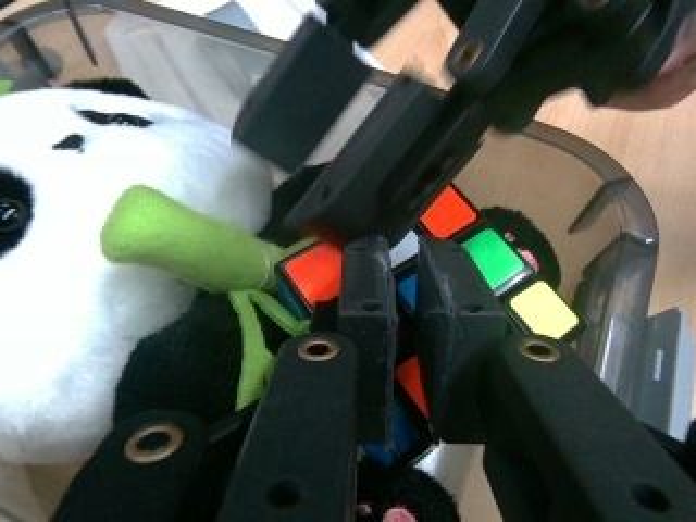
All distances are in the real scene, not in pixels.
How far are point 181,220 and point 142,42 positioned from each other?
12.3 centimetres

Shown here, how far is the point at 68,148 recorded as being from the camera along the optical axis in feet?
0.442

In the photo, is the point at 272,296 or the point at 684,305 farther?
the point at 684,305

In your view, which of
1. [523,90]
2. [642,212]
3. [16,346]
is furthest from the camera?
[642,212]

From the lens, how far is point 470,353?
74 mm

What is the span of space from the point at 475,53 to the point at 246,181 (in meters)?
0.095

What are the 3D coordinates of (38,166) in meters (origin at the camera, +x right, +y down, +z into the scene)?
(-0.085, -0.026, 0.130)

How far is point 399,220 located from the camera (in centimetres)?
9.2

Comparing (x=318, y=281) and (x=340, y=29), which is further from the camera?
(x=340, y=29)

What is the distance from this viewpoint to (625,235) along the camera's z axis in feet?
0.464

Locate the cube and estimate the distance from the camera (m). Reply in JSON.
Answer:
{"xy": [499, 259], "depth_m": 0.105}

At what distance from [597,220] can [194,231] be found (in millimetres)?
128

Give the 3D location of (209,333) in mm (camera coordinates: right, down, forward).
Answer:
(-35, 18, 119)

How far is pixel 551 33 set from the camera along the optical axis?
77 mm

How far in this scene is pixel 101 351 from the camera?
0.384 ft

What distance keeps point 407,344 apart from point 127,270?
73mm

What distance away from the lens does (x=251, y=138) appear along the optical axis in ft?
0.428

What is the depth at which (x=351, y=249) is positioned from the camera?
90 millimetres
